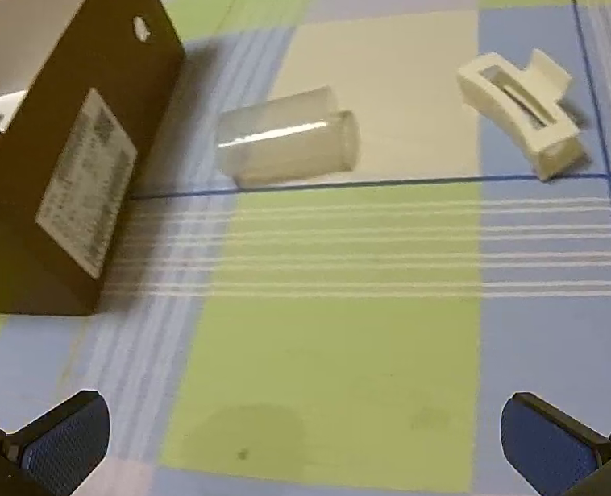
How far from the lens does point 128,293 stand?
1.137ft

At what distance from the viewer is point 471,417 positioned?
252 millimetres

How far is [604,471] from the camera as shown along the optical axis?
2.97 inches

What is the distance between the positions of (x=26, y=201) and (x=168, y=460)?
15.0 cm

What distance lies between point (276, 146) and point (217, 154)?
0.037 metres

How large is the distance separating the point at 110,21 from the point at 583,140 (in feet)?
1.006

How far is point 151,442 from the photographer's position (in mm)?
284

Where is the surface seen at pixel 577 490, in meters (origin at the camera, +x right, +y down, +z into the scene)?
(0.037, 0.033, 0.071)

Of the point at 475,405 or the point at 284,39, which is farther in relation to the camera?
the point at 284,39

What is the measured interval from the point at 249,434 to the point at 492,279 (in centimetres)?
14.1

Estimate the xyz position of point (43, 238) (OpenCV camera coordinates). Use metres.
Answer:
(-0.139, -0.005, 0.299)

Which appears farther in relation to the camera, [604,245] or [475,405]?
[604,245]

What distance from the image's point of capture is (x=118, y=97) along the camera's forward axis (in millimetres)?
376

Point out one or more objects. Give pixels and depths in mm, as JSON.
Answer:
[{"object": "clip", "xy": [521, 110], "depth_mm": 315}, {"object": "cup", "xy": [287, 143], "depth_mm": 356}]

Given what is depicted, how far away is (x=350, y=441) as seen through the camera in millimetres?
260

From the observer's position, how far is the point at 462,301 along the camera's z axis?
11.35 inches

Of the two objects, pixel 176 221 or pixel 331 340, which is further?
pixel 176 221

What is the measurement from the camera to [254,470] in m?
0.262
